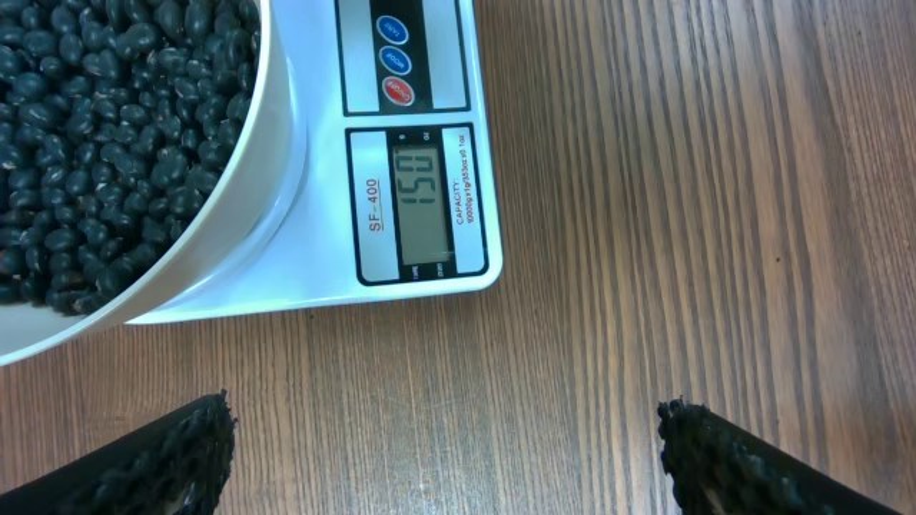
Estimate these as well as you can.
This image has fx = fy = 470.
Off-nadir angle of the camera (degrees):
5 deg
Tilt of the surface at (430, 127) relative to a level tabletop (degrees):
7 deg
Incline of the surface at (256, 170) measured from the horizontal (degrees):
79 deg
